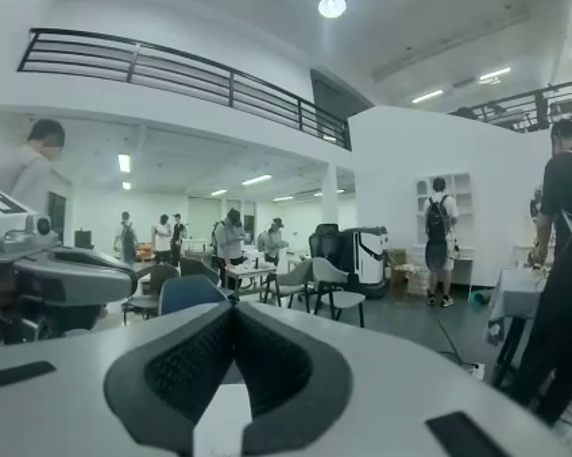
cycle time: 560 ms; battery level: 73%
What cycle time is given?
560 ms
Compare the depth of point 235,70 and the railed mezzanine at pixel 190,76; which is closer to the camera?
the railed mezzanine at pixel 190,76
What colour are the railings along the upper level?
Black
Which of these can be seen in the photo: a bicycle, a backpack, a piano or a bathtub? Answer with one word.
Backpack
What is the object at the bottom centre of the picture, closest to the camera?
It is a gripper with two dark, textured fingers.
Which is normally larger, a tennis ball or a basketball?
A basketball is normally larger than a tennis ball.
